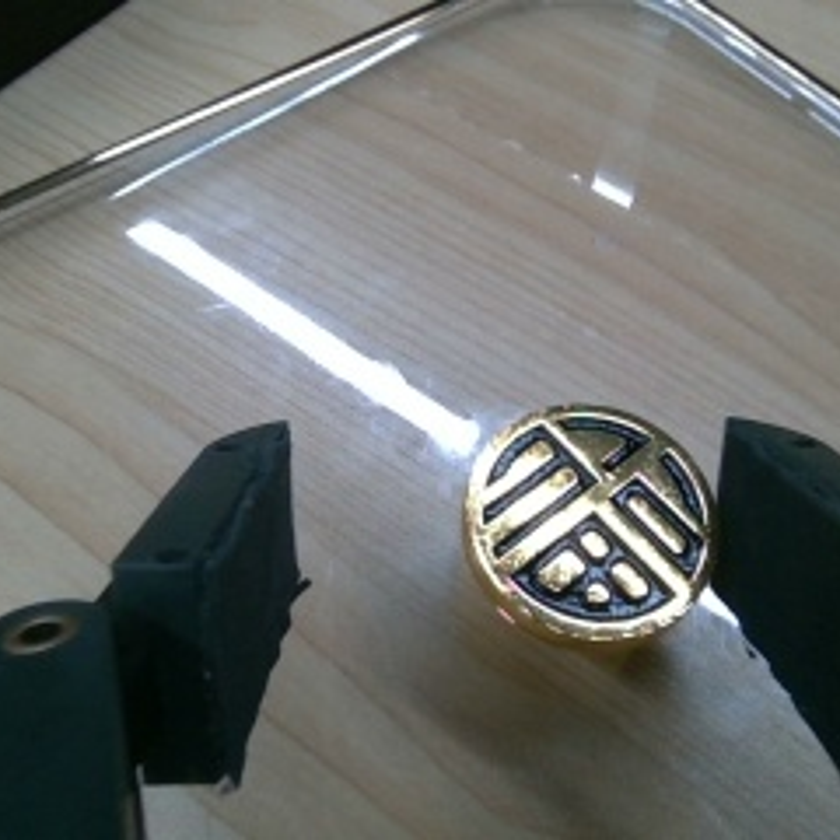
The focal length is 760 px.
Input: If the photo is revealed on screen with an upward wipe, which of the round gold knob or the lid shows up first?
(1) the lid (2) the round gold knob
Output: (2) the round gold knob
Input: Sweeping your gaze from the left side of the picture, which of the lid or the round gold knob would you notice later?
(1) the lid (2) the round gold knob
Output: (2) the round gold knob
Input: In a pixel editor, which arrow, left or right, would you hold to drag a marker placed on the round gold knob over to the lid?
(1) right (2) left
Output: (2) left
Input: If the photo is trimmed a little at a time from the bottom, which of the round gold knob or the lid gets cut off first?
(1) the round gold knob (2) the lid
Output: (1) the round gold knob
